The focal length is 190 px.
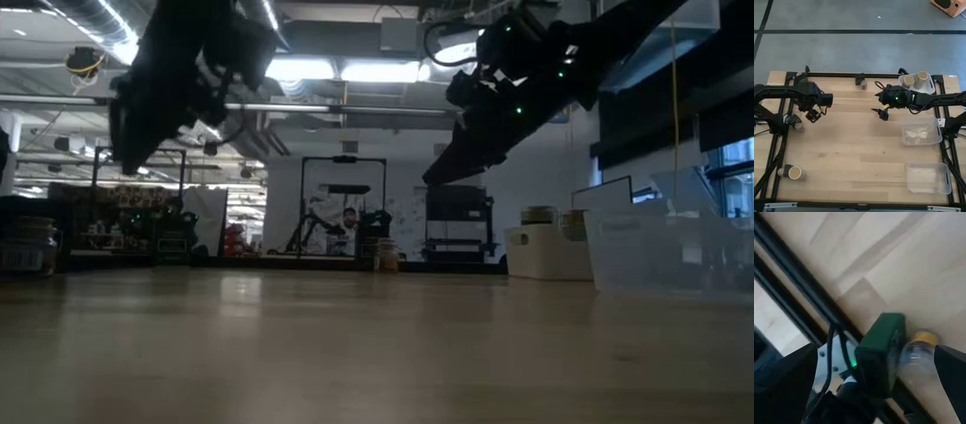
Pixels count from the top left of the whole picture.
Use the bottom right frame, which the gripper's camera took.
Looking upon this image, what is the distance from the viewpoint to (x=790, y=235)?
245 millimetres

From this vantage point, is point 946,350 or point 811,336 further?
point 811,336

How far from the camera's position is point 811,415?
0.201 meters

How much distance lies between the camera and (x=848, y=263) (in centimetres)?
23.0

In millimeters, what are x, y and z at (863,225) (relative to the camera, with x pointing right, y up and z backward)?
(4, 98, -202)

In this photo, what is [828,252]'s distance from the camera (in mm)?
234

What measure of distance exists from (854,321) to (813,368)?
0.171m

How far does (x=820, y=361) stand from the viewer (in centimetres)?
28.4

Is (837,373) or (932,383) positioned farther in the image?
(837,373)

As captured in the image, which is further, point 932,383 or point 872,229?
point 932,383

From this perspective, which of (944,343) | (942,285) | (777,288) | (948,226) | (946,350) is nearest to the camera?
(946,350)

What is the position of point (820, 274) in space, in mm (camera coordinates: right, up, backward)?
(-53, 58, -254)

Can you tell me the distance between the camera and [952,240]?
0.581ft

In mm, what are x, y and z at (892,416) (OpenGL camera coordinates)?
(50, -155, -300)

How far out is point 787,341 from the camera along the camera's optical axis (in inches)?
13.79

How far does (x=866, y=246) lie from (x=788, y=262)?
0.105 meters

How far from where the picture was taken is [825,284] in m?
0.257

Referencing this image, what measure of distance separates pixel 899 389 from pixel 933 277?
6.23 inches

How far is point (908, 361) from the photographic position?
207 mm

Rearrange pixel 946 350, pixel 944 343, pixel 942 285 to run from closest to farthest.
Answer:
pixel 946 350 → pixel 942 285 → pixel 944 343

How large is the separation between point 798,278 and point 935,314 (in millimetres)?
174

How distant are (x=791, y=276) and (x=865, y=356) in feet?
0.493

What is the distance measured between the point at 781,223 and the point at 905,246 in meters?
0.161
